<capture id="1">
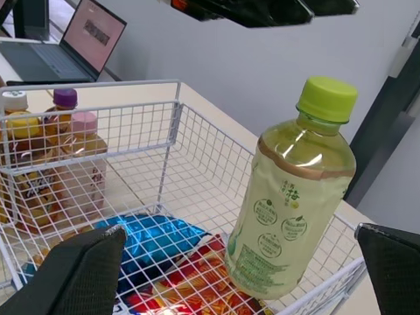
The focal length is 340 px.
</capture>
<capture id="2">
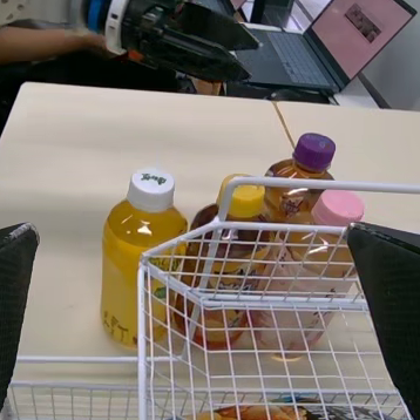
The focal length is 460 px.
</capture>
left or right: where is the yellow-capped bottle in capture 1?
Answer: Right
